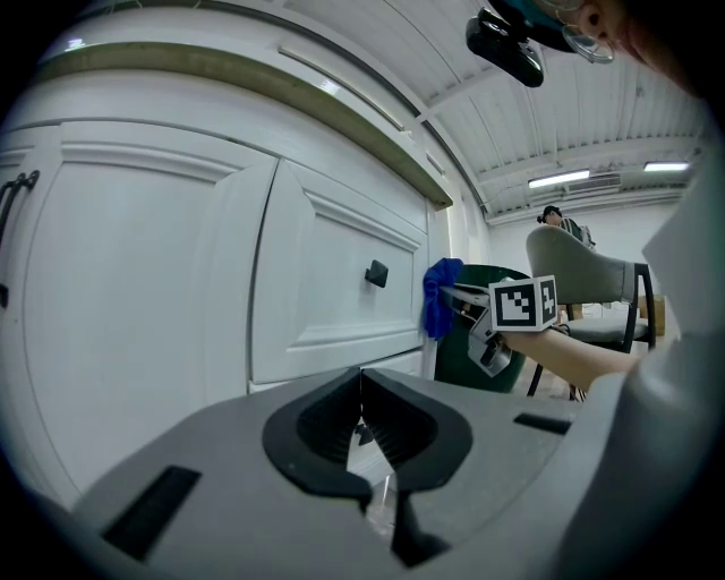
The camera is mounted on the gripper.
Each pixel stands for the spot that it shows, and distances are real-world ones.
pixel (445, 156) ↔ pixel (402, 352) distance: 308.0 cm
pixel (445, 156) distance from viewpoint: 210.1 cm
pixel (479, 169) depth (from camera): 225.1 cm
pixel (402, 352) range from camera: 27.2 cm
pixel (236, 341) camera range: 12.0 cm
pixel (280, 137) z distance from camera: 14.3 cm
depth reading for pixel (400, 196): 28.0 cm
